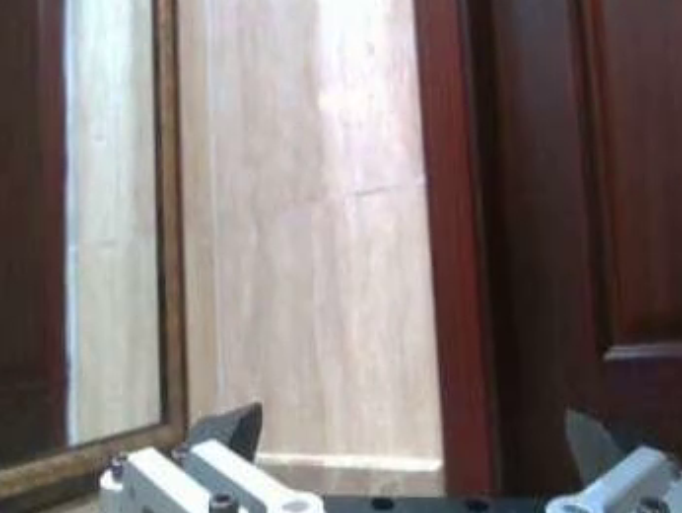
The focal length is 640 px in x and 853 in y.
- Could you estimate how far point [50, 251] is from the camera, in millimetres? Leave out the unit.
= 1223
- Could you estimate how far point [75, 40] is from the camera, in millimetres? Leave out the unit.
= 1234
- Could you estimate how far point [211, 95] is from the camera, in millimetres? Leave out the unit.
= 1076
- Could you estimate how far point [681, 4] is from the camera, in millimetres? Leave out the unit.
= 793
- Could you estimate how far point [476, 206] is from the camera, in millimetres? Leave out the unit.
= 819
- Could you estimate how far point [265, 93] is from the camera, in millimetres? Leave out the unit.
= 1021
